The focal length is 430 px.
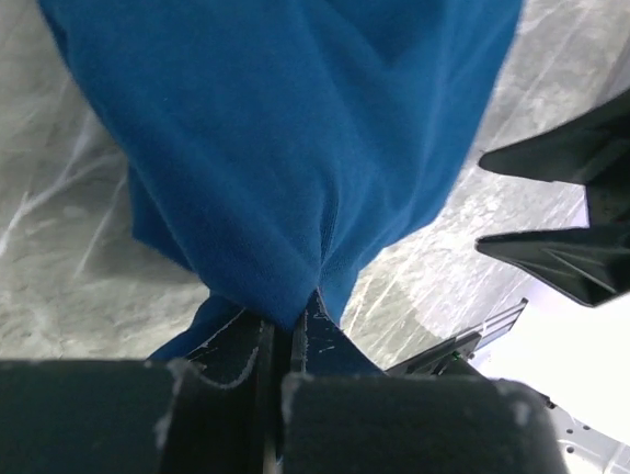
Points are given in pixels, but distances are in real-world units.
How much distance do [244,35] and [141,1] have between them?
0.105 ft

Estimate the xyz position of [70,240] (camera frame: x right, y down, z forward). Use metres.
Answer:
(-0.095, 0.002, 0.165)

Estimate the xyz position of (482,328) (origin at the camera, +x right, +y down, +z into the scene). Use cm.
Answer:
(26.7, 14.6, 68.3)

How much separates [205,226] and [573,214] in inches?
27.76

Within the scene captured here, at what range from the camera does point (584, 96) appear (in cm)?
43.5

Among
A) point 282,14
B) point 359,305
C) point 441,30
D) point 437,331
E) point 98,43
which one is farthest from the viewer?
point 437,331

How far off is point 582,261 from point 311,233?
0.191m

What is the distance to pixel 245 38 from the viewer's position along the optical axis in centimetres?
14.0

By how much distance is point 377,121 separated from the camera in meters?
0.182

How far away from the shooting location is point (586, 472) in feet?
1.450

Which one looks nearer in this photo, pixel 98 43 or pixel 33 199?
pixel 98 43

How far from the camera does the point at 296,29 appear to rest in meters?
0.150

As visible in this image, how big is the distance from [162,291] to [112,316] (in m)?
0.025

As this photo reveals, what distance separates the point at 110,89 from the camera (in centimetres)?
12.3

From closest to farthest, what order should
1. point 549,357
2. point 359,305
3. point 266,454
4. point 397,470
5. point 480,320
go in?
point 397,470, point 266,454, point 359,305, point 480,320, point 549,357

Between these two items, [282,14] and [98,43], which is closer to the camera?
[98,43]

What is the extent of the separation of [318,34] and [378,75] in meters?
0.030

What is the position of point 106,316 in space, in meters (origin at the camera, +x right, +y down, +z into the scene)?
(-0.096, 0.037, 0.196)

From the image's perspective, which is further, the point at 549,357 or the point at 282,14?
the point at 549,357

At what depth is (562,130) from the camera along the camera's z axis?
267 millimetres

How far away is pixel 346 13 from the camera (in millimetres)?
166

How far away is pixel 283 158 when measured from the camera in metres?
0.141
